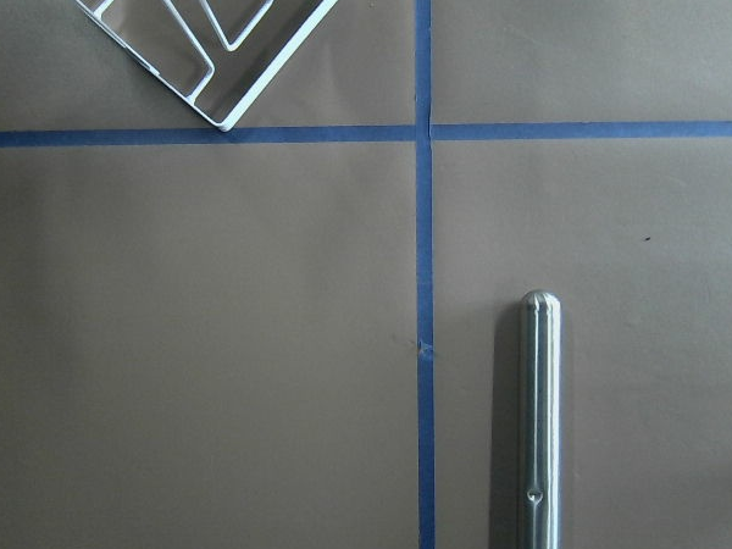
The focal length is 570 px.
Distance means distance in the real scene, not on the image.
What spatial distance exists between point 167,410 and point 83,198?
0.465 feet

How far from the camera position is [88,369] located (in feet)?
1.15

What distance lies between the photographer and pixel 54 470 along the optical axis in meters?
0.35

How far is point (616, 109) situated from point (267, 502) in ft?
1.06

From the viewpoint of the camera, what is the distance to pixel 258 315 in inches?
13.77

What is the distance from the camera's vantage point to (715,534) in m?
0.35

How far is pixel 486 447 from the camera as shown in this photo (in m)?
0.35

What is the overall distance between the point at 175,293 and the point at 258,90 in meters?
0.14

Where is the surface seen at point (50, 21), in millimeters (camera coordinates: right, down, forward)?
(-196, -157, 349)

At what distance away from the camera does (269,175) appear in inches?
13.76

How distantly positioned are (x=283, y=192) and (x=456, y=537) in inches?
9.37

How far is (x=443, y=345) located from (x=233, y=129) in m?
0.19

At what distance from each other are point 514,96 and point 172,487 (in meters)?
0.32

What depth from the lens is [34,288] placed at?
0.35 meters

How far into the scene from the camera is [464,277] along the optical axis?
1.147 ft

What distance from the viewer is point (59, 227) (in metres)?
0.35

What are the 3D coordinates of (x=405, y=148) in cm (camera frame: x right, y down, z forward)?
(2.4, -7.8, 34.9)

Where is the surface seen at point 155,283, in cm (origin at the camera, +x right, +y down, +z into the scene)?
(-13.0, 0.6, 35.0)
